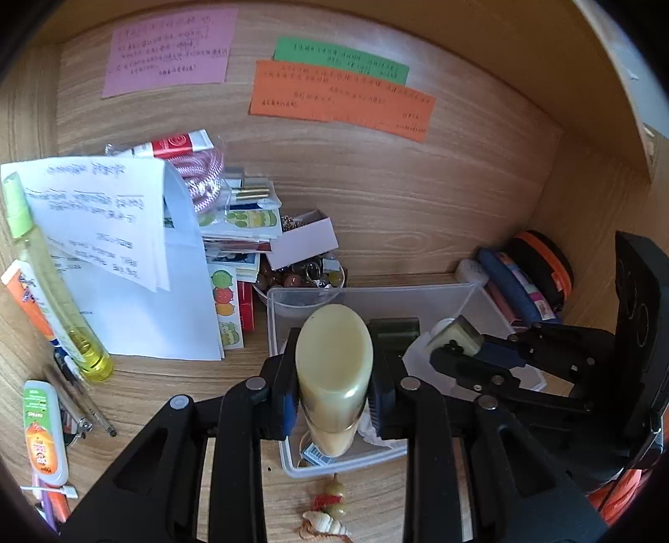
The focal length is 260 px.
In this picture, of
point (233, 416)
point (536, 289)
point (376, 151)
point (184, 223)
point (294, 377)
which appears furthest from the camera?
point (536, 289)

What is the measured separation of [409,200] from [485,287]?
0.237m

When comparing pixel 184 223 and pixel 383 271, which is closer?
pixel 184 223

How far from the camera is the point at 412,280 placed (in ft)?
1.326

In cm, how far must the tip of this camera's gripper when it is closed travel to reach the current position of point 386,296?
14.1

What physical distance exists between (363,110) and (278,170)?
0.380 feet

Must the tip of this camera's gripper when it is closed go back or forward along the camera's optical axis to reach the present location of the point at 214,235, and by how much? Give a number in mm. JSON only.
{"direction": "forward", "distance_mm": 44}

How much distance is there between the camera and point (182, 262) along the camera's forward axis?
0.160 m

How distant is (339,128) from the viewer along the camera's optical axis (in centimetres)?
24.9

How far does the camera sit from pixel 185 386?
0.200 m

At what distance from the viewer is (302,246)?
0.813 feet

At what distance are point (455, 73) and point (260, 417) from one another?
0.366m

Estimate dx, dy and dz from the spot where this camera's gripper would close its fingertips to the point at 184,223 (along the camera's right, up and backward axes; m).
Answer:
(-0.091, 0.064, -0.005)

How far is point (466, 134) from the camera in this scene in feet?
0.913

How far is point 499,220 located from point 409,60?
323mm

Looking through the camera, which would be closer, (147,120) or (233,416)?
(233,416)

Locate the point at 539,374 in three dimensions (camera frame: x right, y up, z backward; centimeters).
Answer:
(21.0, -10.7, -18.4)

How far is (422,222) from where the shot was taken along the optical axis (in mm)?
359

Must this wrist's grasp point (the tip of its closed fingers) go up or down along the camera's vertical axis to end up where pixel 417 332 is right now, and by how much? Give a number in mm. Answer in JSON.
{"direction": "down", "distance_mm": 29}

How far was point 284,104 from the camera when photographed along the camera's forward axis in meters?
0.218

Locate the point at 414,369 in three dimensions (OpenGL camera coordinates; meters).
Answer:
(0.065, -0.081, -0.190)

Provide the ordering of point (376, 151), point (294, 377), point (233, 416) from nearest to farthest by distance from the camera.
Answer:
point (233, 416) < point (294, 377) < point (376, 151)

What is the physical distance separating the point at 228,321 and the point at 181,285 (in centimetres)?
6.1

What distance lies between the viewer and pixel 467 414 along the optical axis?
0.206 ft

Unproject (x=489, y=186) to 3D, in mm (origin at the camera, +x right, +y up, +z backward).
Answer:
(251, 135, -344)

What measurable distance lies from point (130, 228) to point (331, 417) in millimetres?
124

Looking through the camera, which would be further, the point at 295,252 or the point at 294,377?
the point at 295,252
